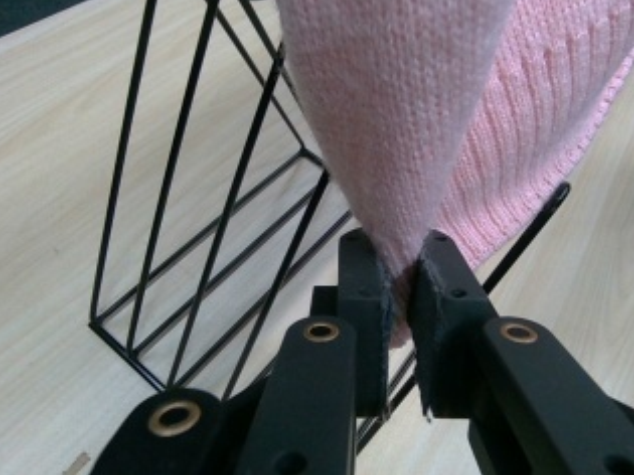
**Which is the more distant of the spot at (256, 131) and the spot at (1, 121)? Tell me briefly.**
That would be the spot at (1, 121).

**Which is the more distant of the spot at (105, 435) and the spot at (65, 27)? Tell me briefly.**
That would be the spot at (65, 27).

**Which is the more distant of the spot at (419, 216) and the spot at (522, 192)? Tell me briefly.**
That would be the spot at (522, 192).

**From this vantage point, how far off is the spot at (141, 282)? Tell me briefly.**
Roughly 22.0 cm from the viewpoint.

